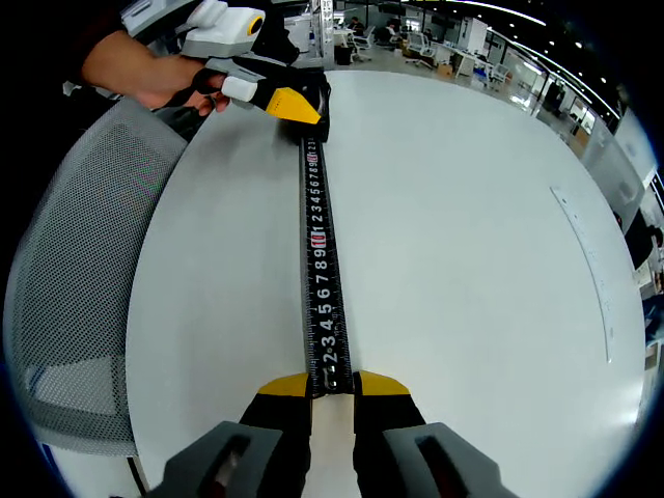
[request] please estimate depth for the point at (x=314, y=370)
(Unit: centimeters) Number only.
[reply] 10.1
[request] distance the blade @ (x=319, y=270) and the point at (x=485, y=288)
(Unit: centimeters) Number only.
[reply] 12.9
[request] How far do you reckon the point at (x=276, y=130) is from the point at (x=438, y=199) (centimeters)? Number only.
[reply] 21.3
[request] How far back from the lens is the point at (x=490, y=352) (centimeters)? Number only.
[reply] 12.2
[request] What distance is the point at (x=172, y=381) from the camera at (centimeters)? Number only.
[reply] 12.1
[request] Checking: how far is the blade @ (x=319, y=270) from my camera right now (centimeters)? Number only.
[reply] 13.1
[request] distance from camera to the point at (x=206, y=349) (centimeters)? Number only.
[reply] 13.3
